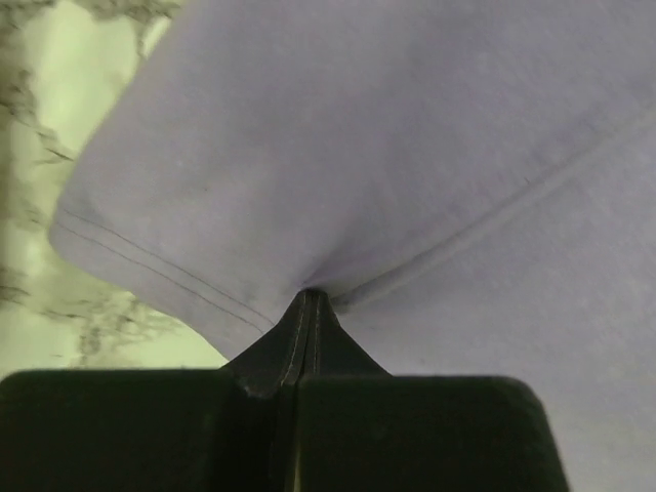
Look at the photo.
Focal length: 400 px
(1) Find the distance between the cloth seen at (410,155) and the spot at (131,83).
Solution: ~3.6 inches
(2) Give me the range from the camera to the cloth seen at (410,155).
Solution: ~4.5 inches
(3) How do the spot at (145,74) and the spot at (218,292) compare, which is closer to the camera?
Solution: the spot at (145,74)
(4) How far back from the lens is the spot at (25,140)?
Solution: ~5.9 inches
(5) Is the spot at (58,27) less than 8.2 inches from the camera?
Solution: yes
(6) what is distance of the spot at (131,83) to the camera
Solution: ~5.0 inches
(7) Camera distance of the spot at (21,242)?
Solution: ~7.2 inches
